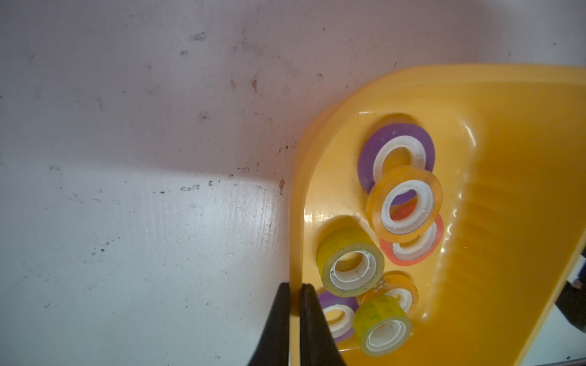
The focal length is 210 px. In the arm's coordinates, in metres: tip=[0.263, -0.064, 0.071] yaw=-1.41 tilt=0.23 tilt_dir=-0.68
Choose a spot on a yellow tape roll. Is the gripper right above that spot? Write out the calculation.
Yellow tape roll: pixel (349, 282)
Where the gripper would land: (293, 296)
Offset right in the picture ≈ 0.052 m
Offset up in the picture ≈ -0.045 m (as if seen from straight overhead; perspective puts the point's pixel above the landing spot)
Picture right, in the arm's axes = (cos(yaw), sin(yaw)) = (cos(-1.41), sin(-1.41)) = (0.160, -0.987)
Picture up, in the arm's axes = (-sin(yaw), cos(yaw)) = (0.987, 0.160)
Move = offset right × picture right + offset up × picture up = 0.052 × (0.160, -0.987) + (-0.045) × (0.987, 0.160) = (-0.036, -0.059) m
Target = tip + move = (0.263, -0.064) + (-0.036, -0.059) = (0.227, -0.123) m
Distance to move = √((-0.036)² + (-0.059)²) = 0.069 m
Lined up (within 0.02 m)? 0.069 ≥ 0.02, so no
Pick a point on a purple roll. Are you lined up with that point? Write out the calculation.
Purple roll: pixel (332, 303)
Where the gripper would land: (293, 296)
Offset right in the picture ≈ 0.043 m
Offset up in the picture ≈ -0.070 m
Picture right, in the arm's axes = (cos(yaw), sin(yaw)) = (cos(-1.41), sin(-1.41)) = (0.160, -0.987)
Picture up, in the arm's axes = (-sin(yaw), cos(yaw)) = (0.987, 0.160)
Move = offset right × picture right + offset up × picture up = 0.043 × (0.160, -0.987) + (-0.070) × (0.987, 0.160) = (-0.062, -0.054) m
Target = tip + move = (0.263, -0.064) + (-0.062, -0.054) = (0.201, -0.118) m
Distance to move = √((-0.062)² + (-0.054)²) = 0.082 m
Lined up (within 0.02 m)? 0.082 ≥ 0.02, so no
